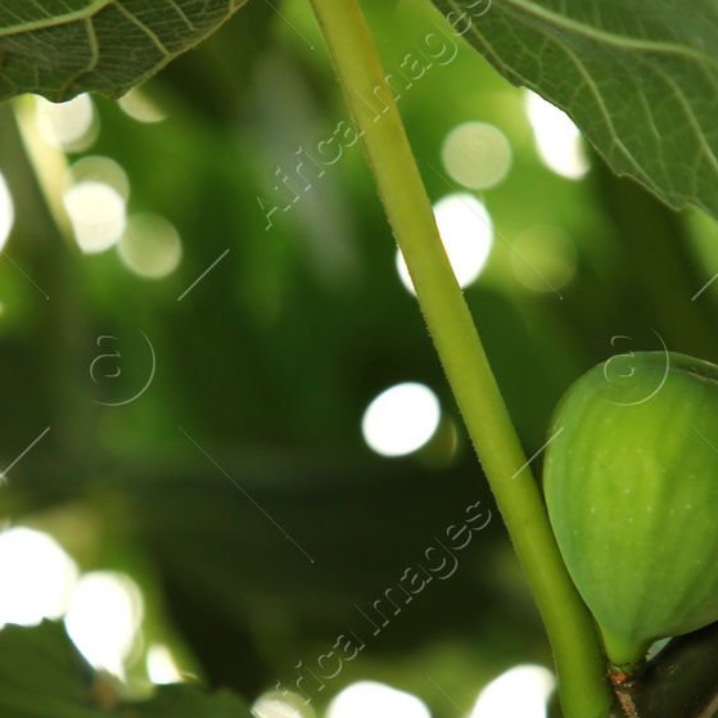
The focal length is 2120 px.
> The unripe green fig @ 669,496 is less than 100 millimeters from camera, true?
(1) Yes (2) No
(2) No
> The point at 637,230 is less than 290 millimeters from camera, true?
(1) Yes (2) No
(2) No
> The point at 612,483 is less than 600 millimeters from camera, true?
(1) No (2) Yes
(2) Yes
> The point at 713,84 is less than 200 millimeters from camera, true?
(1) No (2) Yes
(1) No
